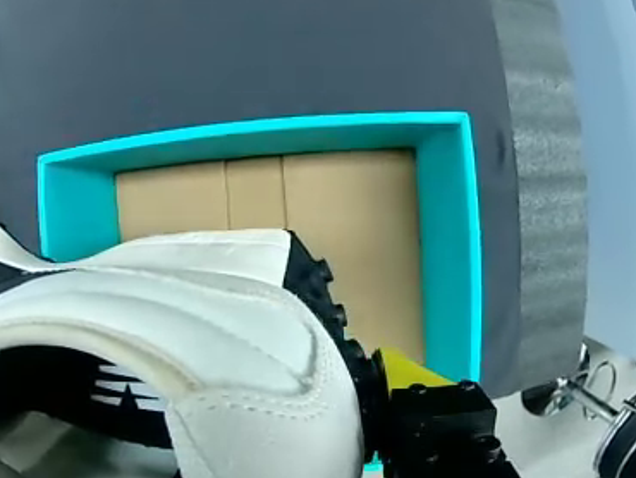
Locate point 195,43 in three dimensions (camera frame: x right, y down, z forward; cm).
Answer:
(-15.3, -23.0, 37.4)

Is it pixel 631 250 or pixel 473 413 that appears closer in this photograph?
pixel 473 413

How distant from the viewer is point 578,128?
386 millimetres

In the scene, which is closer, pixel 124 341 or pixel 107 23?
pixel 124 341

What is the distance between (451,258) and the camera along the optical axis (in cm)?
30.3

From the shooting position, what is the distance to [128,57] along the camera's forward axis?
1.230 ft

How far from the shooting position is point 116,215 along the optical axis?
386mm

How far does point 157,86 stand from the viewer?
0.379m

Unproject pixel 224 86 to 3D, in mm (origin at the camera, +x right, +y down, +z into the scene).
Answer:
(-110, -171, 380)

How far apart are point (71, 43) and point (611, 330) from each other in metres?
1.173

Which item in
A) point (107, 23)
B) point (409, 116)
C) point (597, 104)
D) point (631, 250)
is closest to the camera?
point (409, 116)

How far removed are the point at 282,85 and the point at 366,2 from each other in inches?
5.89

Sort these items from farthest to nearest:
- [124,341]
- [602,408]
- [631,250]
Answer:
[602,408] → [631,250] → [124,341]

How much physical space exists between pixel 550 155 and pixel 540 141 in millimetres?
24

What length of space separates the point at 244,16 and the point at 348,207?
262 mm

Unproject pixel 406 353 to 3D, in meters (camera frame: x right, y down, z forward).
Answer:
(0.101, 0.136, 0.403)

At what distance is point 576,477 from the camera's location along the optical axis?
1.318 metres

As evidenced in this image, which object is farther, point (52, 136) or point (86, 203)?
point (52, 136)

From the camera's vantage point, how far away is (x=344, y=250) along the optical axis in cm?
39.2

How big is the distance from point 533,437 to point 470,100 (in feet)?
5.341

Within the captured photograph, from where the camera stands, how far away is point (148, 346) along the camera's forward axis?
0.066m

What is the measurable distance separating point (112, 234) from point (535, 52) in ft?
1.915

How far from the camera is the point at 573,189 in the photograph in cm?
39.4
